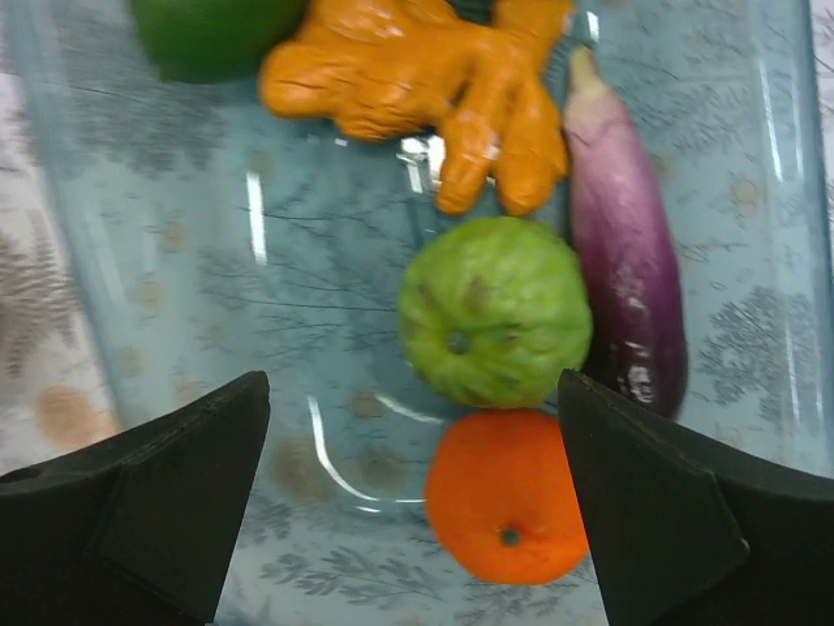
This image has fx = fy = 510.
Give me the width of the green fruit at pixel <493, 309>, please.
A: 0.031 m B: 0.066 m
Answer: B
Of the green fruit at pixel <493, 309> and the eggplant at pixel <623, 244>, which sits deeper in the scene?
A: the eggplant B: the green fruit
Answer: A
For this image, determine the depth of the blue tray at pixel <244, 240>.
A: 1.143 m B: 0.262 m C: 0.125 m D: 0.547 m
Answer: B
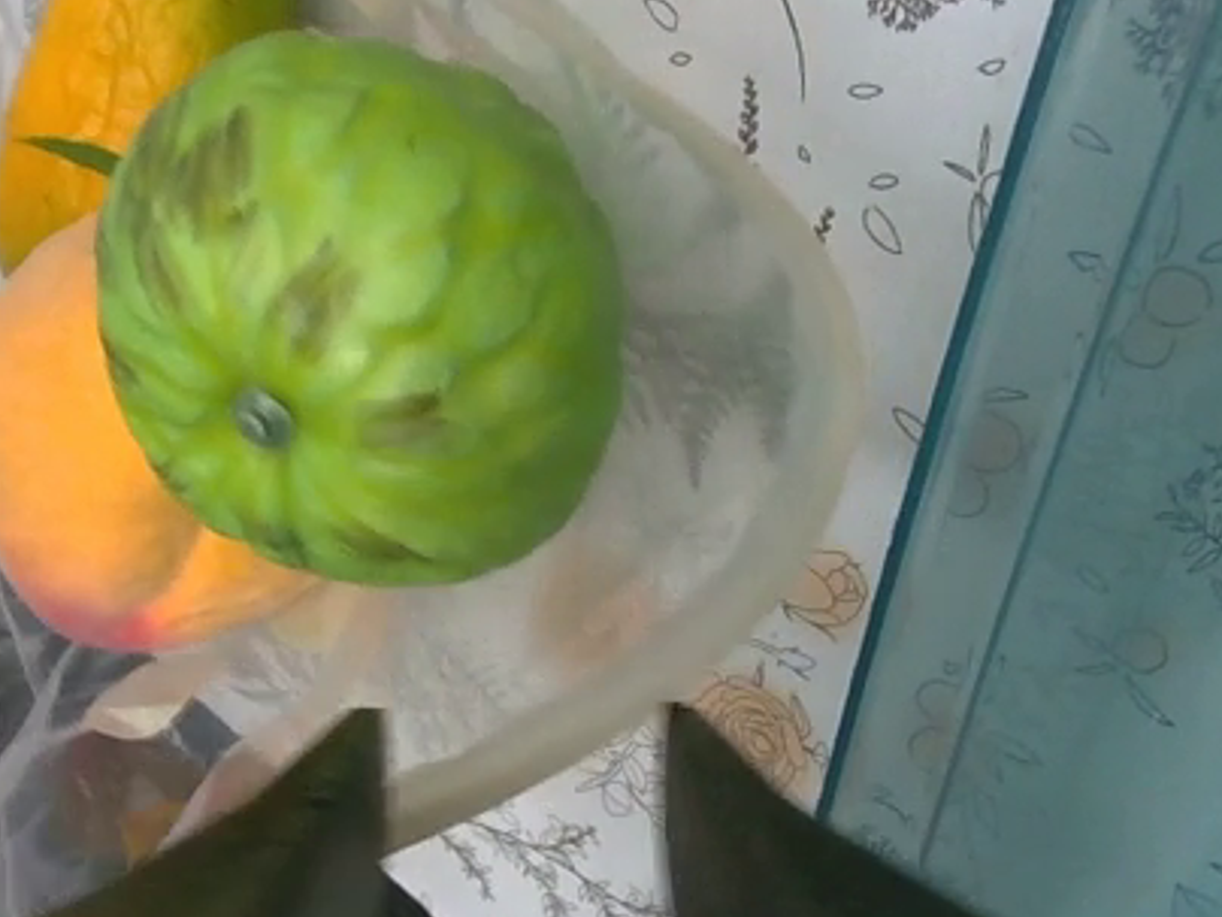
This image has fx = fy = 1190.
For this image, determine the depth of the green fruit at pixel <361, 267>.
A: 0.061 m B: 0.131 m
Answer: B
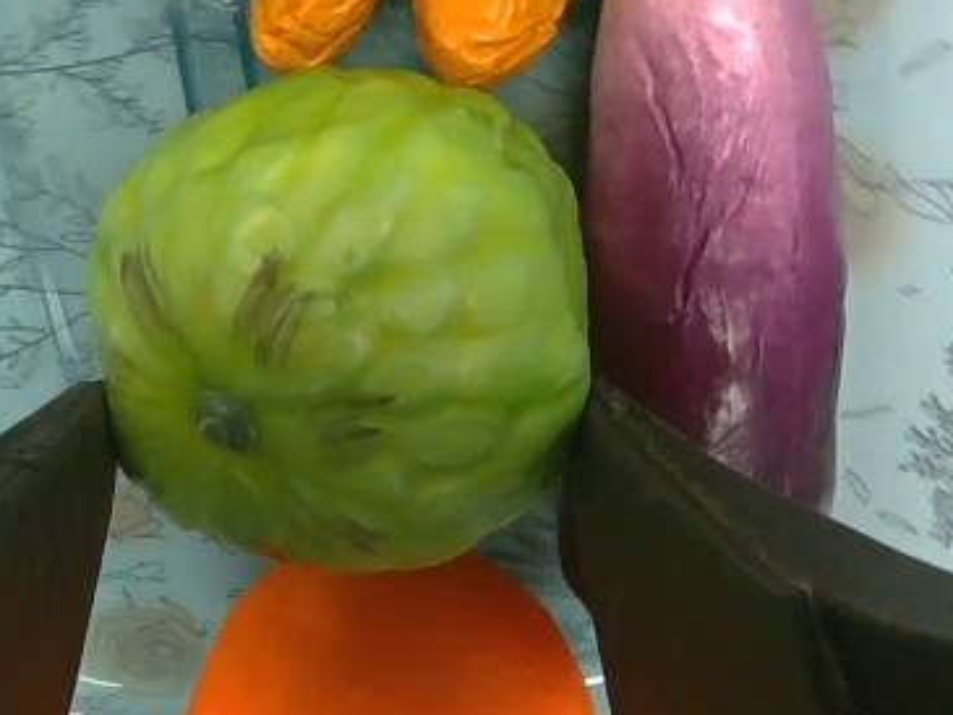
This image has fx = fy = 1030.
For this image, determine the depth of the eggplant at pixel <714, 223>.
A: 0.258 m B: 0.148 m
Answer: B
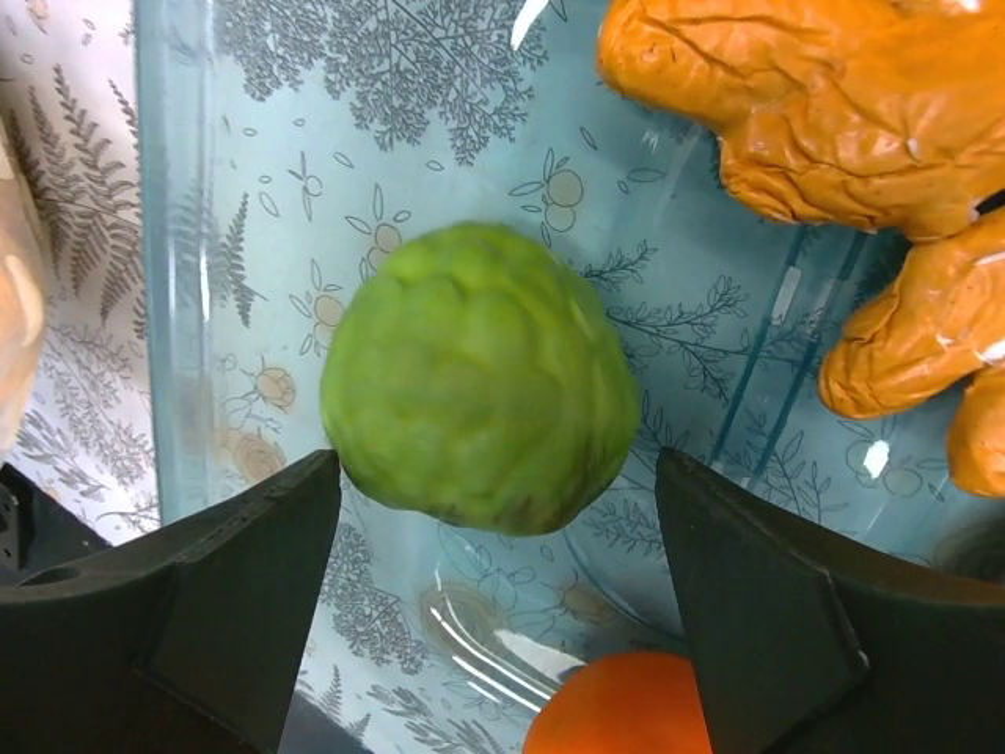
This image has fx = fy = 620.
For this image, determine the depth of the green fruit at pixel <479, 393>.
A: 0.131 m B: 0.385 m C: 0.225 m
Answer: A
